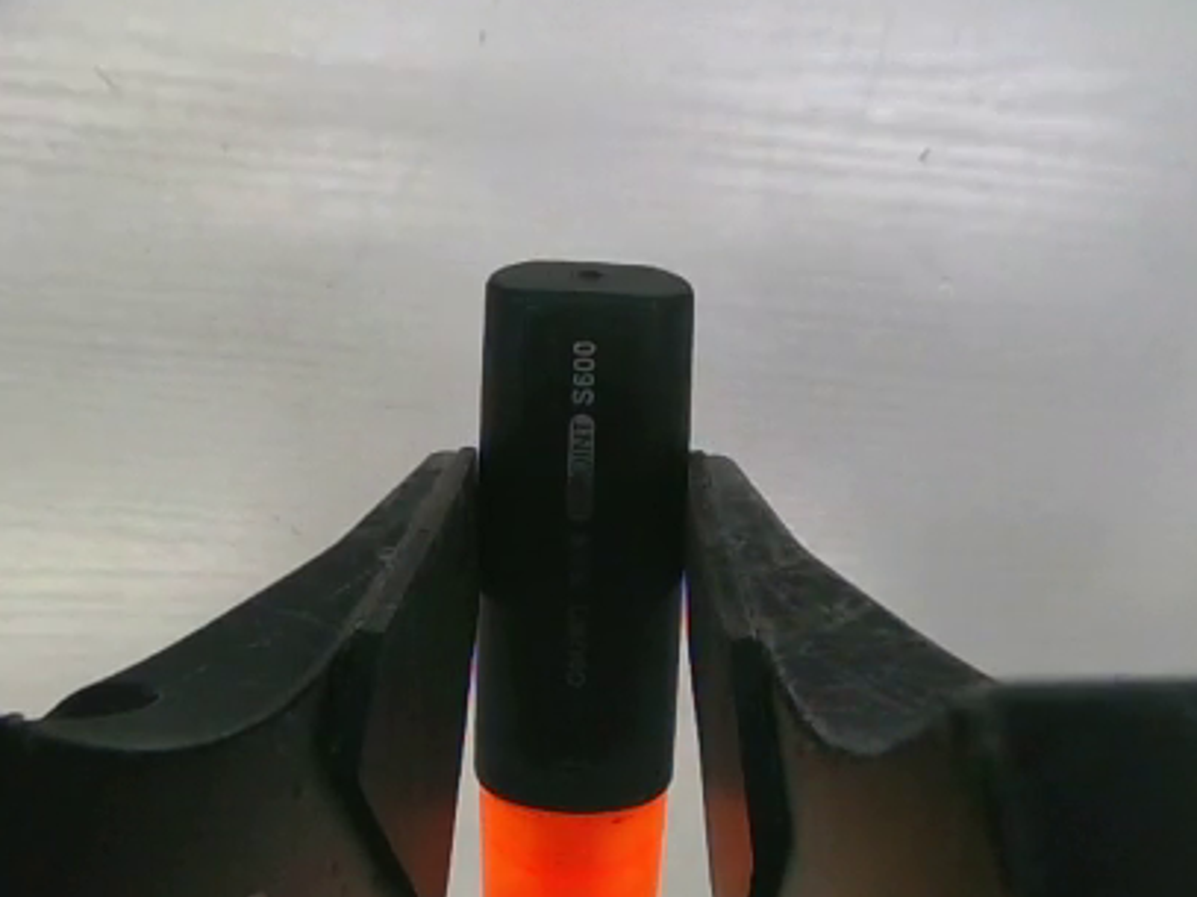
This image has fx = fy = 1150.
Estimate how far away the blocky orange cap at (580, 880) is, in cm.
15.7
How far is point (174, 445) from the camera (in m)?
0.237
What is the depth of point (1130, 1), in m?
0.239
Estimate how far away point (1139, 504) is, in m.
0.258
